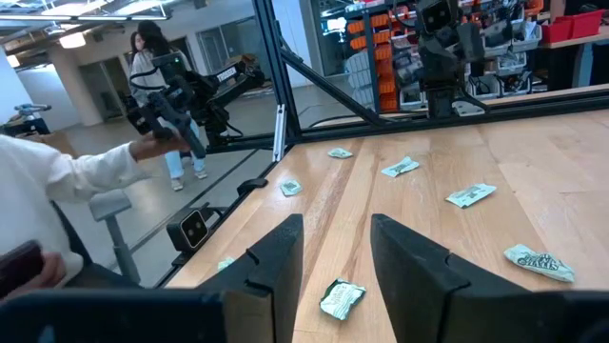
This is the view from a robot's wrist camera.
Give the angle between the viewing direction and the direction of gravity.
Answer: 67°
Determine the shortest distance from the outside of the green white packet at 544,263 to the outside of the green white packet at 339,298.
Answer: 142 mm
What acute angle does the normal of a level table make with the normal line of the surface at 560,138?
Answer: 0°
